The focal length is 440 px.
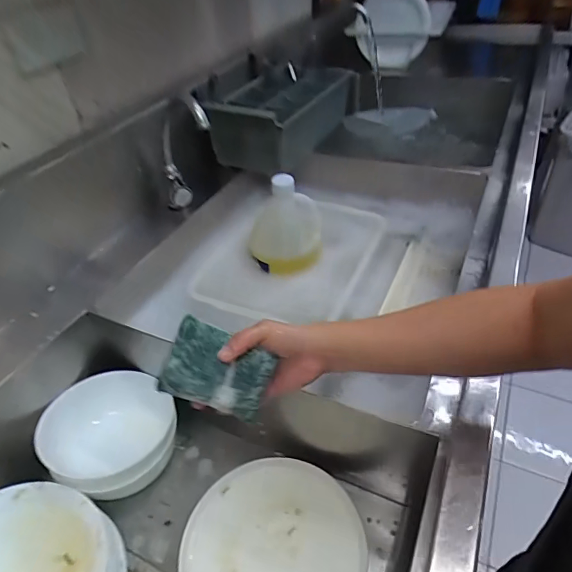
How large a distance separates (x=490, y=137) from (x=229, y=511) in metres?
1.160

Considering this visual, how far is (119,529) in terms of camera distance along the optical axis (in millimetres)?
606

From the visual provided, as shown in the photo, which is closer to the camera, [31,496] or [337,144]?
[31,496]

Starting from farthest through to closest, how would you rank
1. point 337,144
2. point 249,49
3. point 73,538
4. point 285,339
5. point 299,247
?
point 337,144
point 249,49
point 299,247
point 73,538
point 285,339

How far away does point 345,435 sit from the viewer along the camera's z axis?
2.015ft

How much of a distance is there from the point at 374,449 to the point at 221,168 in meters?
0.632

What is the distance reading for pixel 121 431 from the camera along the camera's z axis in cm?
69.6

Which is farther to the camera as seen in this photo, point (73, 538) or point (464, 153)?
point (464, 153)

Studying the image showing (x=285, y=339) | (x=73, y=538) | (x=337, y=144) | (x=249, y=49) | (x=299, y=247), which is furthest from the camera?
(x=337, y=144)

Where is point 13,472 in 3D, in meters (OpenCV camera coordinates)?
(-0.409, 0.279, 0.657)

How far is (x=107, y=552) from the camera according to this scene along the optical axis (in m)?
0.537

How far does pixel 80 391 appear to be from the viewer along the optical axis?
680 mm

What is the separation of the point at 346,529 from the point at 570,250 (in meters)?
1.732

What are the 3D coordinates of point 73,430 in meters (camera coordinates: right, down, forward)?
(-0.324, 0.220, 0.668)

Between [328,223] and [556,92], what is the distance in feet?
4.542

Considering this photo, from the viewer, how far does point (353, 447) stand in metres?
0.617

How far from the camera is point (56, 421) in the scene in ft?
2.159

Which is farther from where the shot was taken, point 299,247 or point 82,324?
point 299,247

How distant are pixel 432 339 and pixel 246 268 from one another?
19.91 inches

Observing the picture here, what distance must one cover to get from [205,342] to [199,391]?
1.94 inches

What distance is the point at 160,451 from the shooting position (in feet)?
2.098

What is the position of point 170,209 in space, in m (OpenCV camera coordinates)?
(-0.229, -0.152, 0.868)

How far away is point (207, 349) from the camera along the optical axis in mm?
431
